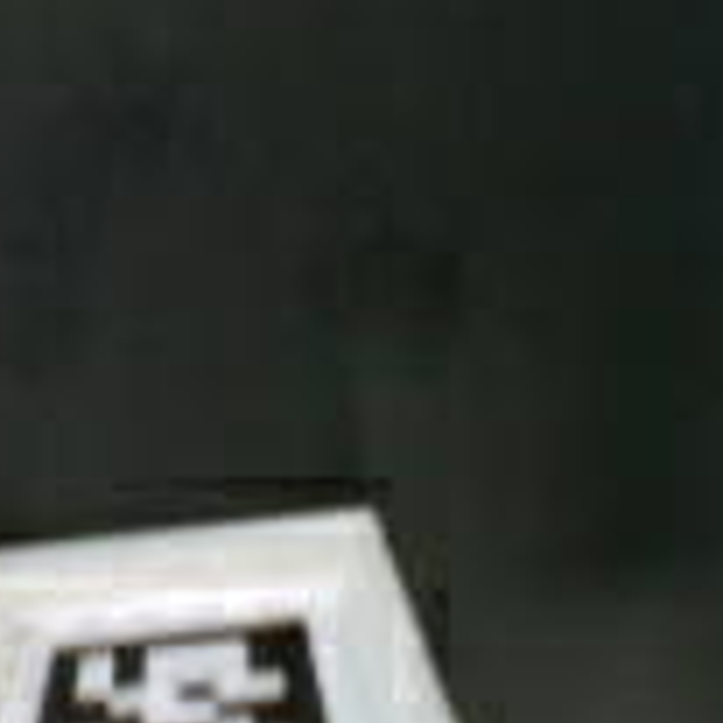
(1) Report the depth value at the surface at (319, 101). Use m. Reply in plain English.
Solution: Maybe 0.100 m.
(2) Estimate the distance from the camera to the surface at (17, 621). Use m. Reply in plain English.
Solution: It's roughly 0.088 m from the lens.
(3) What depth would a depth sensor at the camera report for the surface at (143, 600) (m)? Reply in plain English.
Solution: I'd say 0.090 m.
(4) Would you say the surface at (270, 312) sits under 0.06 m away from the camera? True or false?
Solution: False.
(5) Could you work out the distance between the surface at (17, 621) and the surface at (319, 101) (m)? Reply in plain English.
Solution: That's roughly 0.037 m.
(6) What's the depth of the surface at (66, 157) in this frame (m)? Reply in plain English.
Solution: Its depth is about 0.097 m.
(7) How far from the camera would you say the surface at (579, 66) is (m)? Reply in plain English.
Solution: Maybe 0.104 m.
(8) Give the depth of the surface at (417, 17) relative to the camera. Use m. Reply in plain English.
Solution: Approximately 0.101 m.
